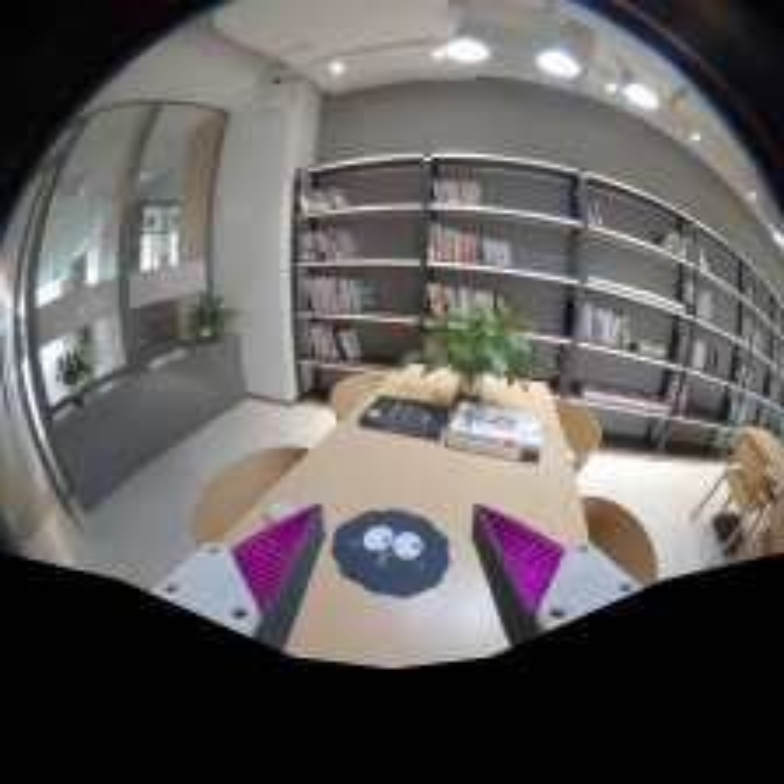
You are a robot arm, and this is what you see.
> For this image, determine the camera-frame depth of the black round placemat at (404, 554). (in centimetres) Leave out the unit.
49.2
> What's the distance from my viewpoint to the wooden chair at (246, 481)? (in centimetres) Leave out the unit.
75.4
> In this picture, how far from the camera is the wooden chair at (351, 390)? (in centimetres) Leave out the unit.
133.4
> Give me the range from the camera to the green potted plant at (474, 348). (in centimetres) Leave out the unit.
91.5
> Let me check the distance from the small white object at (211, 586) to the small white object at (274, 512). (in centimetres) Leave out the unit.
53.5
